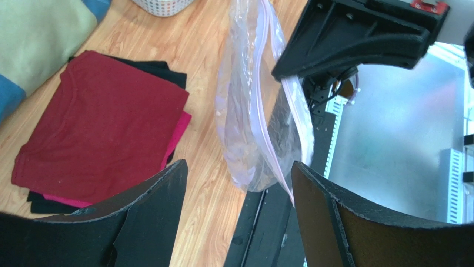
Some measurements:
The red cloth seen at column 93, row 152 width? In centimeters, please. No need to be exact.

22

